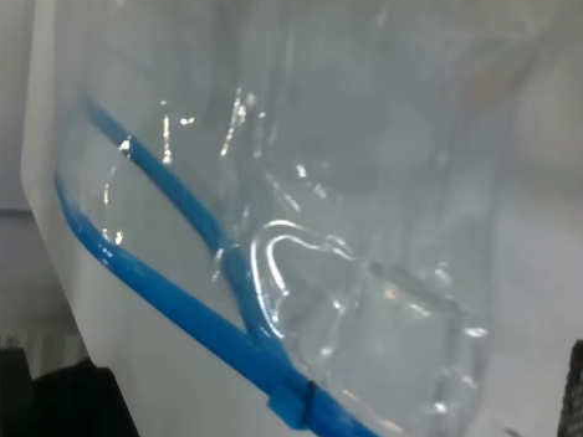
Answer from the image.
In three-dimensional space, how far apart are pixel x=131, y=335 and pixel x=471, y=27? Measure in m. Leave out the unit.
0.305

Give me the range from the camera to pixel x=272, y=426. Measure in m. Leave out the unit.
0.277

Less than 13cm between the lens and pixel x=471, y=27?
No

